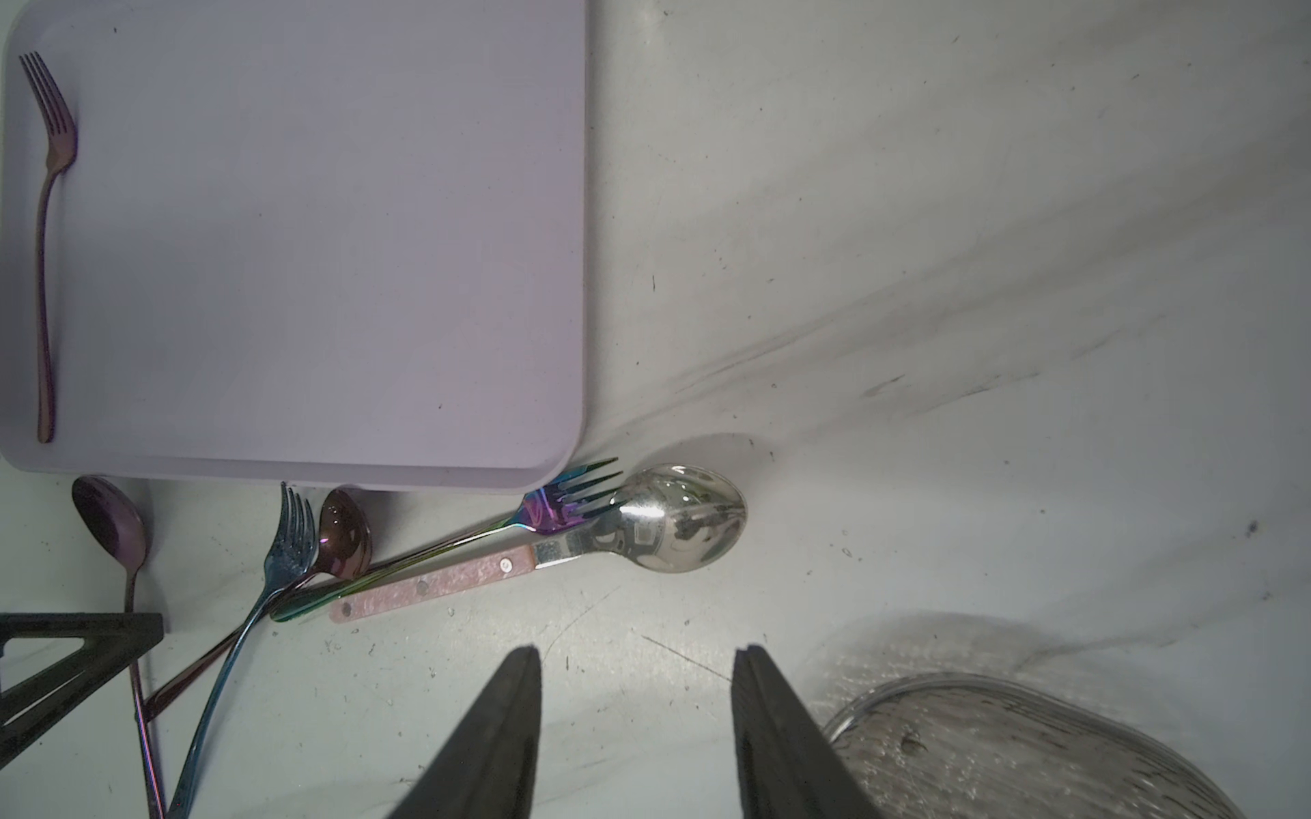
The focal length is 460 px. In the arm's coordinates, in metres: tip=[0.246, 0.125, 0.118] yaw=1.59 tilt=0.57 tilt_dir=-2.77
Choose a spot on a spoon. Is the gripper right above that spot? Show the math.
Spoon: pixel (680, 519)
Going straight down, the gripper lands at: (690, 566)
Gap right in the image ≈ -0.004 m
Gap up in the image ≈ 0.018 m
Image right, in the arm's axes = (cos(yaw), sin(yaw)) = (cos(1.59), sin(1.59)) = (-0.019, 1.000)
Image up, in the arm's axes = (-sin(yaw), cos(yaw)) = (-1.000, -0.019)
Move = gap right · image right + gap up · image up = -0.004 · (-0.019, 1.000) + 0.018 · (-1.000, -0.019) = (-0.018, -0.004) m
Goal = tip + move = (0.246, 0.125) + (-0.018, -0.004) = (0.228, 0.121) m
Length of the move = √((-0.018)² + (-0.004)²) = 0.018 m
Lined up (within 0.02 m)? 0.018 < 0.02, so yes
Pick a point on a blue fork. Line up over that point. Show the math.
Blue fork: pixel (293, 553)
Going straight down, the gripper lands at: (690, 566)
Gap right in the image ≈ -0.201 m
Gap up in the image ≈ -0.009 m, ignoring height (the point only appears above the landing spot because of the viewpoint)
Image right, in the arm's axes = (cos(yaw), sin(yaw)) = (cos(1.59), sin(1.59)) = (-0.019, 1.000)
Image up, in the arm's axes = (-sin(yaw), cos(yaw)) = (-1.000, -0.019)
Move = gap right · image right + gap up · image up = -0.201 · (-0.019, 1.000) + (-0.009) · (-1.000, -0.019) = (0.013, -0.201) m
Goal = tip + move = (0.246, 0.125) + (0.013, -0.201) = (0.259, -0.076) m
Length of the move = √(0.013² + (-0.201)²) = 0.201 m
Lined up already (within 0.02 m)? 0.201 ≥ 0.02, so no
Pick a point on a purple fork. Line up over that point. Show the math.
Purple fork: pixel (557, 507)
Going straight down, the gripper lands at: (690, 566)
Gap right in the image ≈ -0.061 m
Gap up in the image ≈ 0.017 m
Image right, in the arm's axes = (cos(yaw), sin(yaw)) = (cos(1.59), sin(1.59)) = (-0.019, 1.000)
Image up, in the arm's axes = (-sin(yaw), cos(yaw)) = (-1.000, -0.019)
Move = gap right · image right + gap up · image up = -0.061 · (-0.019, 1.000) + 0.017 · (-1.000, -0.019) = (-0.016, -0.061) m
Goal = tip + move = (0.246, 0.125) + (-0.016, -0.061) = (0.230, 0.064) m
Length of the move = √((-0.016)² + (-0.061)²) = 0.063 m
Lined up already (within 0.02 m)? 0.063 ≥ 0.02, so no
